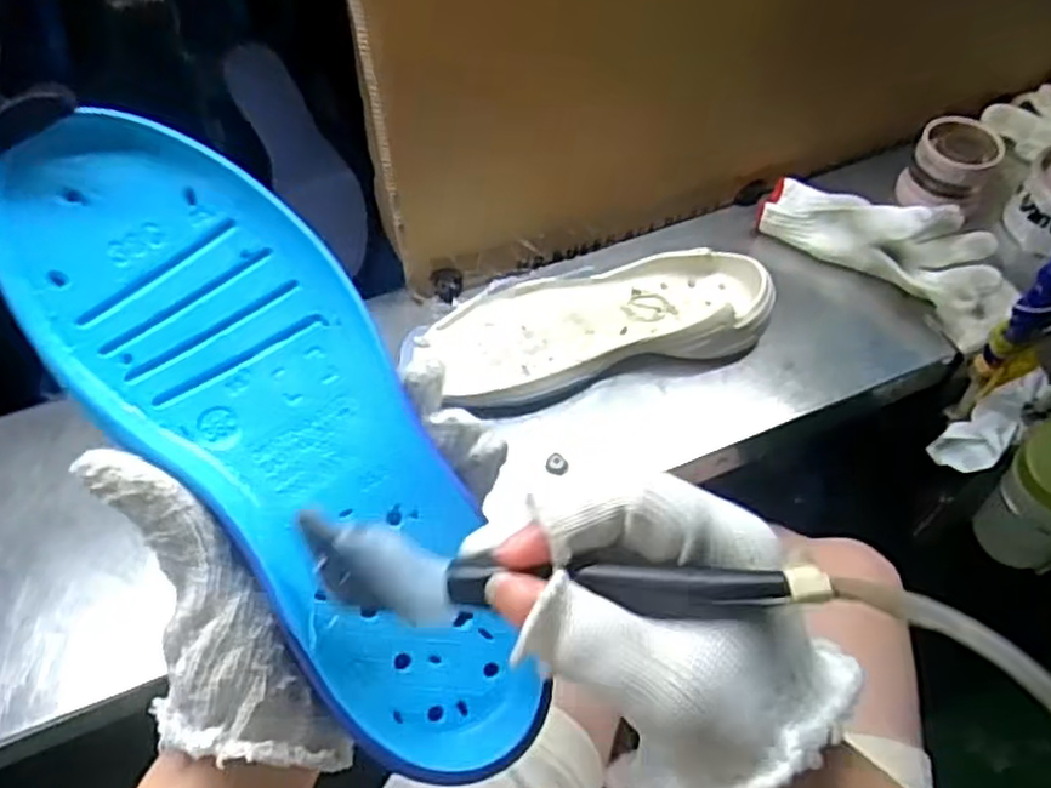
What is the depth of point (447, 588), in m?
0.241
